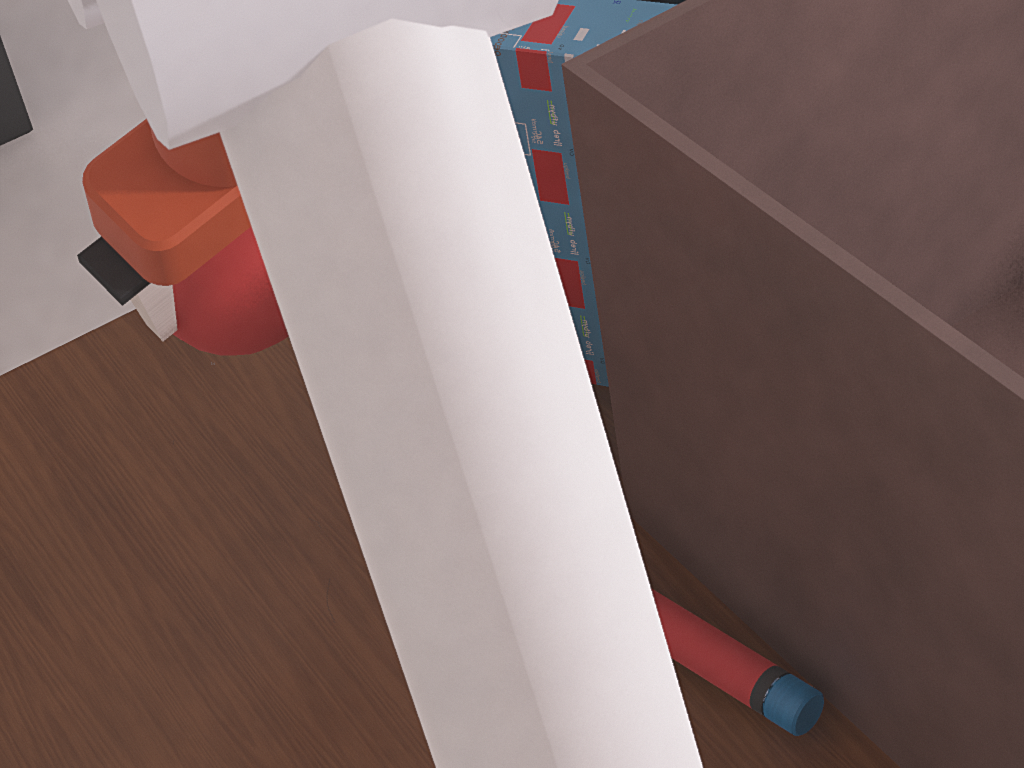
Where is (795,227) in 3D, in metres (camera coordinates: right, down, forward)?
(0.085, -0.047, 0.662)

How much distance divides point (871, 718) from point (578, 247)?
0.229 meters

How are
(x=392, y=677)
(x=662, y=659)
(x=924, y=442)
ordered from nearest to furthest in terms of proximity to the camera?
(x=662, y=659), (x=924, y=442), (x=392, y=677)

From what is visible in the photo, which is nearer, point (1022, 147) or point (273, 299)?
point (273, 299)

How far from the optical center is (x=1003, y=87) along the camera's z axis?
874mm

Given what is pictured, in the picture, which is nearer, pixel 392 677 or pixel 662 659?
pixel 662 659

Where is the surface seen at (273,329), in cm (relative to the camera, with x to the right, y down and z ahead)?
(-8.4, -1.9, 77.7)

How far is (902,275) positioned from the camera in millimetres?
901

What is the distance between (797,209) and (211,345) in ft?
0.754

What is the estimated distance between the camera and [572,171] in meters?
0.866

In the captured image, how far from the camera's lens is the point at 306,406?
3.157 ft

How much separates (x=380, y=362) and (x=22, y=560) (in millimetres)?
509

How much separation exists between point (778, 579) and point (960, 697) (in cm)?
9.8

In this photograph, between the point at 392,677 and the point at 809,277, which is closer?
the point at 809,277

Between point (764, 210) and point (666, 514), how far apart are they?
21.2 cm

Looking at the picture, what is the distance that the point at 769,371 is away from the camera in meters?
0.719

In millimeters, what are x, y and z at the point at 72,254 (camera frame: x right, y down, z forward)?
(-413, -122, 2074)

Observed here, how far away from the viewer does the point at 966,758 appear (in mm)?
733

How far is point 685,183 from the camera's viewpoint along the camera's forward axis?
27.77 inches

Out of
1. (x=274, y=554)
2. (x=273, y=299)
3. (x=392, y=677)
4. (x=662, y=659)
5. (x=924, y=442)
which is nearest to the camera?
(x=662, y=659)

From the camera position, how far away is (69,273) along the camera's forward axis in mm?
2053

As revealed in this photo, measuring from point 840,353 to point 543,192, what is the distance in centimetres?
23.6

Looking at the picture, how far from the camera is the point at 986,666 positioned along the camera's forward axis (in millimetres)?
689
